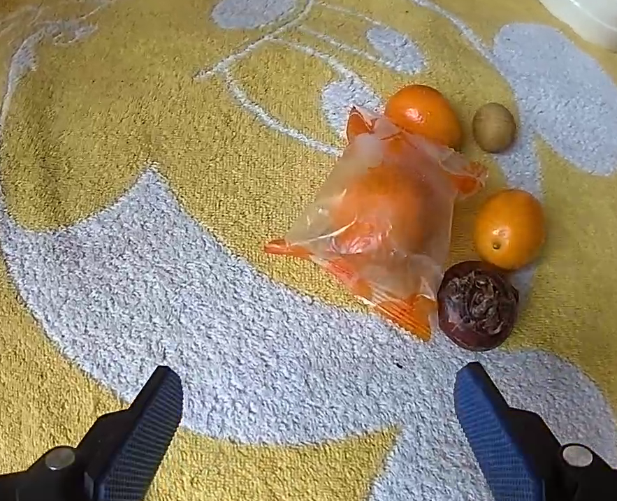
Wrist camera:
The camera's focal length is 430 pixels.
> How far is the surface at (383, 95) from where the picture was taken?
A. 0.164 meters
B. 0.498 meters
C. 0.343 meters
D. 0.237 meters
D. 0.237 meters
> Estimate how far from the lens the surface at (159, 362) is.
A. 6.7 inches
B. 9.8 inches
A. 6.7 inches
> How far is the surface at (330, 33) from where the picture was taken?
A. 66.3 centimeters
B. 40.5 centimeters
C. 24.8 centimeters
C. 24.8 centimeters
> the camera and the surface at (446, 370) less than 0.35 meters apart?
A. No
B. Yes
B. Yes
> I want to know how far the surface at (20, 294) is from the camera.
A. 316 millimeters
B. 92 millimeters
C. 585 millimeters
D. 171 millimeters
D. 171 millimeters
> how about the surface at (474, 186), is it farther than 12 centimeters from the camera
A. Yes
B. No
A. Yes
